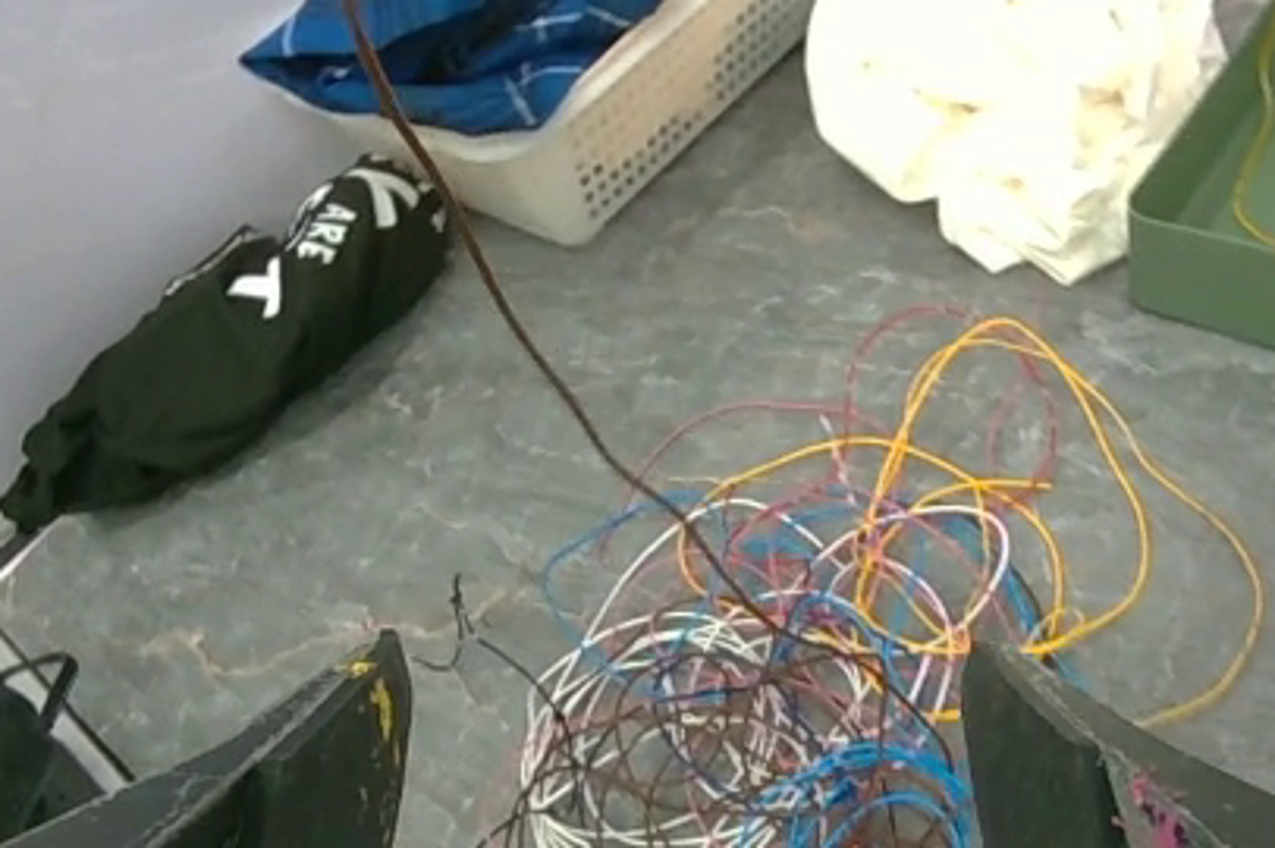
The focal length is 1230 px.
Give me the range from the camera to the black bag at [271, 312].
Somewhere near 66 centimeters.

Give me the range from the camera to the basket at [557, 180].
It's roughly 66 centimeters from the lens.

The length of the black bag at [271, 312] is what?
Maybe 30 centimeters.

